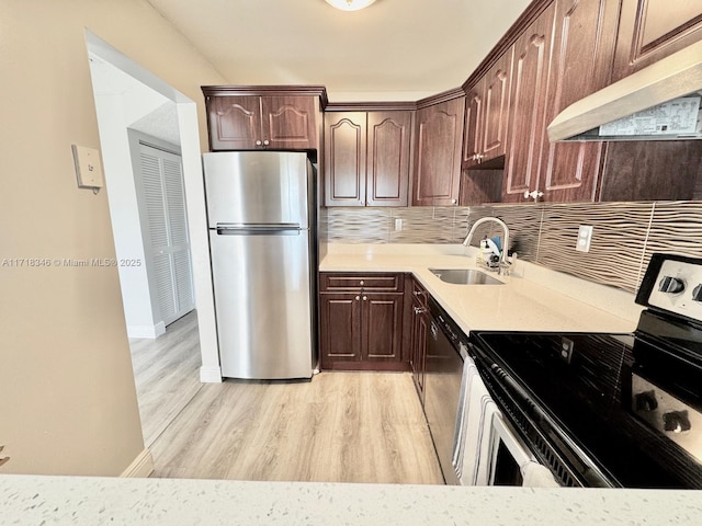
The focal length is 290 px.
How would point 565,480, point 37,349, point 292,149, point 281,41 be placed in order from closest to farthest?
point 565,480 → point 37,349 → point 281,41 → point 292,149

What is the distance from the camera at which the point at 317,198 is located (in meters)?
2.27

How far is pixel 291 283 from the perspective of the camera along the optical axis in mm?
2129

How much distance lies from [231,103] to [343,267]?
4.82 feet

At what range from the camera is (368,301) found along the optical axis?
90.2 inches

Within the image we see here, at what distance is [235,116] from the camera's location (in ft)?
6.98

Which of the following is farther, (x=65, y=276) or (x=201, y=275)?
(x=201, y=275)

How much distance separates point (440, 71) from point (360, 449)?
9.02 feet

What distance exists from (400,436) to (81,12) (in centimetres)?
255

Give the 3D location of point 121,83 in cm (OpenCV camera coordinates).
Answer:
(-207, -162, 259)

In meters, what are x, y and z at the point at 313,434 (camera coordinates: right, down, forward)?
(-0.23, 1.05, 1.76)

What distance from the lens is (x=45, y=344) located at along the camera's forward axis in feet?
3.28

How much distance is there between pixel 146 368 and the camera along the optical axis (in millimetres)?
2482

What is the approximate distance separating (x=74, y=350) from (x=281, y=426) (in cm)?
118

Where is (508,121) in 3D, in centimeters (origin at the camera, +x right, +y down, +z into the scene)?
(82, -74, 150)

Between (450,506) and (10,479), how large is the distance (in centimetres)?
54

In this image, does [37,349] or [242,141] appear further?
[242,141]

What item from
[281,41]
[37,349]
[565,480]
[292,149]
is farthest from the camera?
[292,149]

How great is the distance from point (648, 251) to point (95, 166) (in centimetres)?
221

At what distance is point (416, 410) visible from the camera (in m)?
1.96

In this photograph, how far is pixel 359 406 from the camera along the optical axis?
2012mm

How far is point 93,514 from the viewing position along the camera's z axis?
309 mm

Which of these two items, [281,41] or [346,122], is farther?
[346,122]
